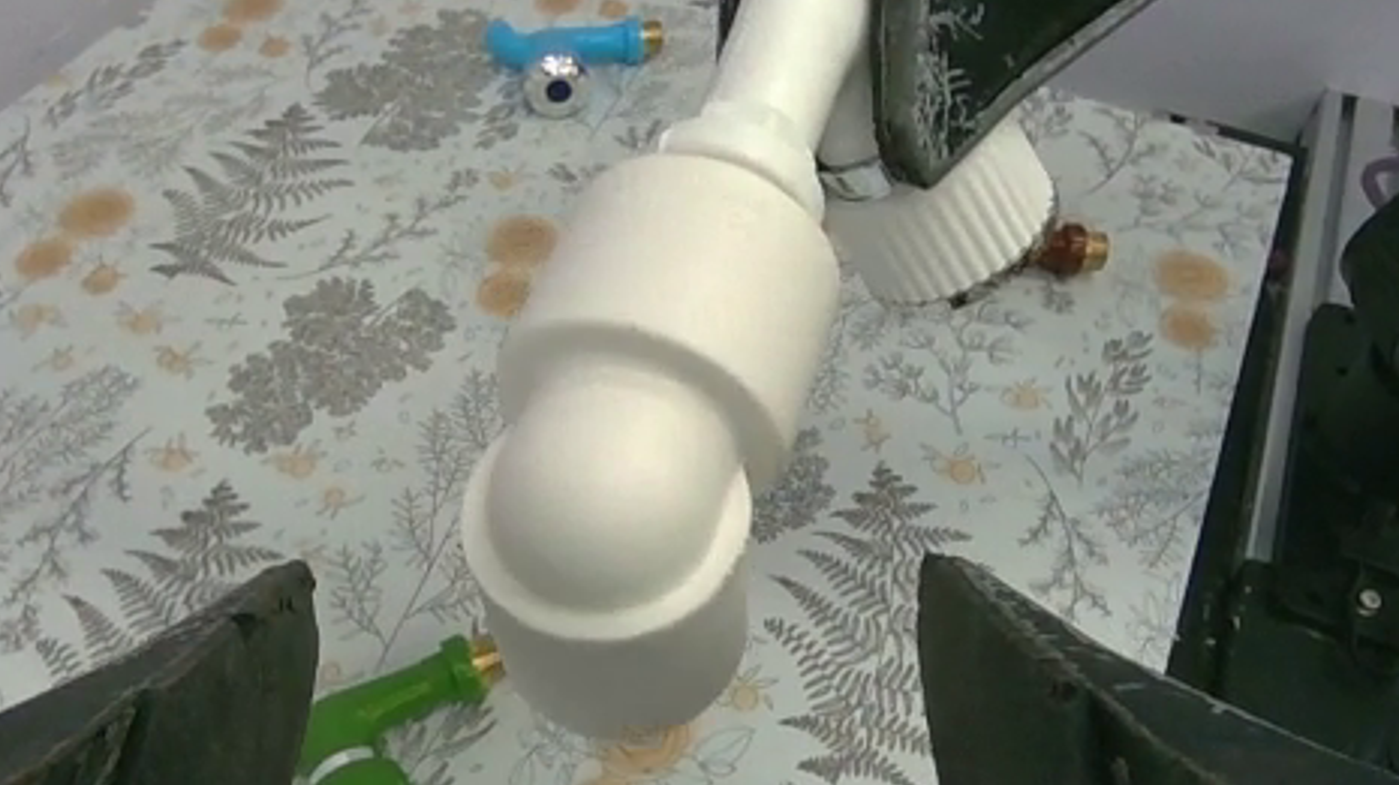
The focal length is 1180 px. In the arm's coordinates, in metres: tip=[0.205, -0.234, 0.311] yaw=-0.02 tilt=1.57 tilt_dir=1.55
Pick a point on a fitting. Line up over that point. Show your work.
Fitting: at (630, 437)
Spot straight below the gripper: (615, 594)
Offset right in the image ≈ 0.003 m
Offset up in the image ≈ -0.002 m
Image right, in the arm's axes = (cos(yaw), sin(yaw)) = (cos(-0.02), sin(-0.02)) = (1.000, -0.020)
Image up, in the arm's axes = (-sin(yaw), cos(yaw)) = (0.020, 1.000)
Move = offset right * image right + offset up * image up = 0.003 * (1.000, -0.020) + (-0.002) * (0.020, 1.000) = (0.003, -0.002) m
New position = tip + move = (0.205, -0.234) + (0.003, -0.002) = (0.208, -0.236) m
Length of the move = sqrt(0.003^2 + (-0.002)^2) = 0.004 m
Already lined up (within 0.02 m)? 0.004 < 0.02, so yes
